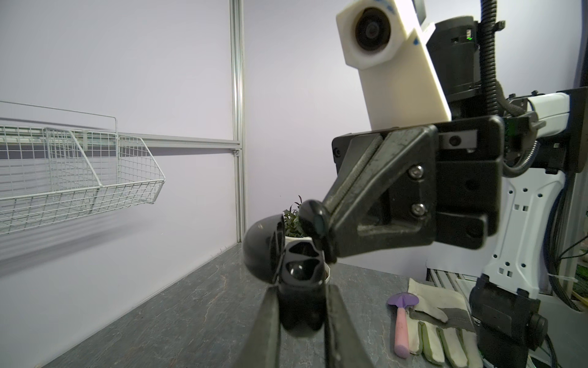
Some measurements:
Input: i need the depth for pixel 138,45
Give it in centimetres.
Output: around 50.0 centimetres
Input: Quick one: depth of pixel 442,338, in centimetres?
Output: around 41.2 centimetres
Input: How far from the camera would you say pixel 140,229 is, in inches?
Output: around 21.2 inches
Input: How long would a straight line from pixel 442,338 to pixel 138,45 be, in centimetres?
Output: around 91.1 centimetres
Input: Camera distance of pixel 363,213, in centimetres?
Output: around 9.6 centimetres
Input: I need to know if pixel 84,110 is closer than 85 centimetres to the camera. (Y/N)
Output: Y
